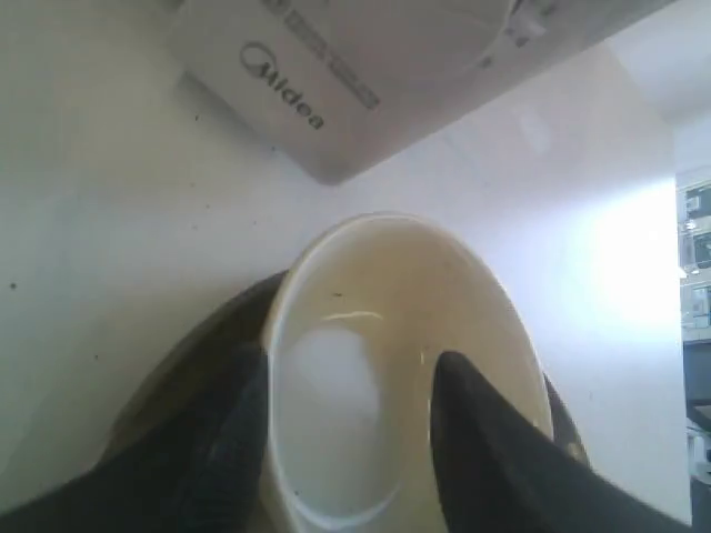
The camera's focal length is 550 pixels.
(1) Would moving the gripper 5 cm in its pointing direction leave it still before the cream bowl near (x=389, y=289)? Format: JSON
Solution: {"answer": true}
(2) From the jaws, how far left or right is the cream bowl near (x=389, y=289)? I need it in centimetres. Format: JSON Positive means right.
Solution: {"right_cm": 1.6}
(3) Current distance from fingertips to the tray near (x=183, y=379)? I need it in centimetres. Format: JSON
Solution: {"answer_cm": 7.6}
